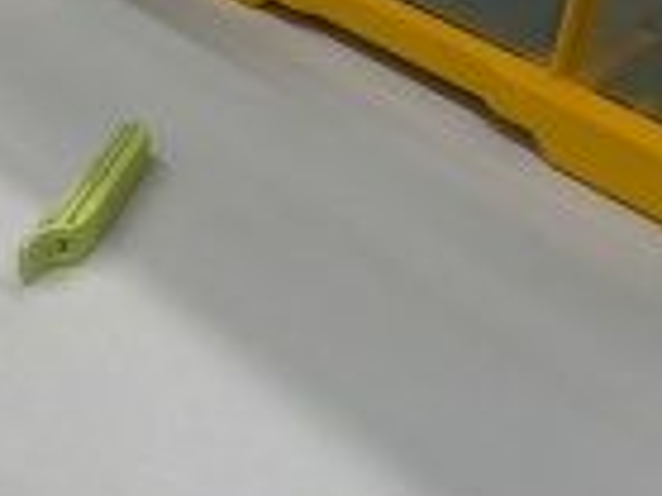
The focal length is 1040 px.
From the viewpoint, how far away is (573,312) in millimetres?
285

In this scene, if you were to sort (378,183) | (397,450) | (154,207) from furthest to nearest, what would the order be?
(378,183), (154,207), (397,450)

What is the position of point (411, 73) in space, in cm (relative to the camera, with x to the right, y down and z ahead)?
(3.1, -6.5, 38.2)

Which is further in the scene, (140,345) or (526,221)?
(526,221)

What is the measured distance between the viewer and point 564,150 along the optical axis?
33.4cm

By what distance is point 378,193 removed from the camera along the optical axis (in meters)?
0.32

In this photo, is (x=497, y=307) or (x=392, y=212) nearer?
(x=497, y=307)

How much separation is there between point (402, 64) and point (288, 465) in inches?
7.73

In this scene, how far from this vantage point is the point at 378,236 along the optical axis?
303 millimetres

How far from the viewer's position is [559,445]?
0.812ft

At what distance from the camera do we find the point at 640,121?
12.62 inches

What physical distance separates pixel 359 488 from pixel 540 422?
0.05 m

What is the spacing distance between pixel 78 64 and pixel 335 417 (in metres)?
0.18

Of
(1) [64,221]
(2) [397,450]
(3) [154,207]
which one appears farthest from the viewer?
(3) [154,207]

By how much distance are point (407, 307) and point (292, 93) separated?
0.11 meters

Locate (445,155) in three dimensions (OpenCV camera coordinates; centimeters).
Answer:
(3.8, -3.1, 34.1)

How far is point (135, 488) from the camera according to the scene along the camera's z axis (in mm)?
225

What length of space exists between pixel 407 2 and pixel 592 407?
0.584 ft

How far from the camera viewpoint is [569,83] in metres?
0.33

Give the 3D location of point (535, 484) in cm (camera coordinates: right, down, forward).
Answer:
(4.6, 5.3, 23.7)

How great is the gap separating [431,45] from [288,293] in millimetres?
126

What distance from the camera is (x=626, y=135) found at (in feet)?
1.04

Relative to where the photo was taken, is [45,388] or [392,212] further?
[392,212]
